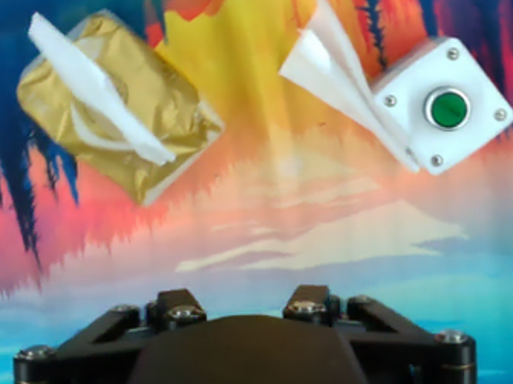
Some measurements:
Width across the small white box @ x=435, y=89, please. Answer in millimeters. 73mm
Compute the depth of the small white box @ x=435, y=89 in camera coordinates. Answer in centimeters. Around 46.7cm.
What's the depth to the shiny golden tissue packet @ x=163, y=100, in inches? About 19.5in from the camera.
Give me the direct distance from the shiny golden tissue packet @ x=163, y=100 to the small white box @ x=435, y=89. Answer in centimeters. About 19.0cm, straight-line.
